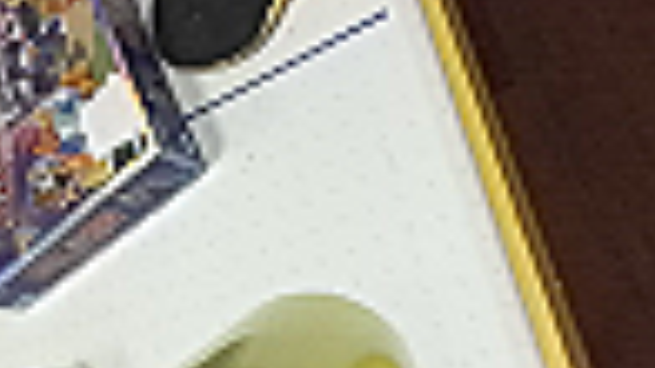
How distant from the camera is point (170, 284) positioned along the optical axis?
1.778ft

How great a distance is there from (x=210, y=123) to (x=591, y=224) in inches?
31.68

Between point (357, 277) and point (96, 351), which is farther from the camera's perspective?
point (96, 351)

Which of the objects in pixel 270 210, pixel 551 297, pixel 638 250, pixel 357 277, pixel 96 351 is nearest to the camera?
pixel 551 297

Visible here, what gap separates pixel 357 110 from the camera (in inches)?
19.28

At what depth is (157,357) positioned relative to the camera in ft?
1.747

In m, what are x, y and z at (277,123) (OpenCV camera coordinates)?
(-0.043, -0.051, 0.525)

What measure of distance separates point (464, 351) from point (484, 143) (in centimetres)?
14.3

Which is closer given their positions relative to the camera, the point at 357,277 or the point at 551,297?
the point at 551,297

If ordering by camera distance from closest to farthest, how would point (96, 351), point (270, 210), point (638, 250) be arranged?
point (270, 210) < point (96, 351) < point (638, 250)

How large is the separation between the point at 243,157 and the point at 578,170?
2.640 feet

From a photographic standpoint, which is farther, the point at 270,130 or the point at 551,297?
the point at 270,130

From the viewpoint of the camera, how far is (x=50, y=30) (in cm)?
59.4

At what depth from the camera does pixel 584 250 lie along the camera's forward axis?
1087 mm

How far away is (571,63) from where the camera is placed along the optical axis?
118.1 centimetres

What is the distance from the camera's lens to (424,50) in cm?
47.3

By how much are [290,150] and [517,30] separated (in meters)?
0.895

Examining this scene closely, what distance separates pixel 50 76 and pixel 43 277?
19.0 centimetres

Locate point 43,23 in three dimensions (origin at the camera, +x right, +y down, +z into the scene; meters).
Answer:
(-0.273, -0.153, 0.601)

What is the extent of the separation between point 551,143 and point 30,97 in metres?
0.916

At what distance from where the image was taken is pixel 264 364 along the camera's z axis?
0.137 metres

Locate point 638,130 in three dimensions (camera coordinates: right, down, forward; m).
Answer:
(0.561, -0.096, 1.091)

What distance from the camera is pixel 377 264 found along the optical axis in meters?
0.451
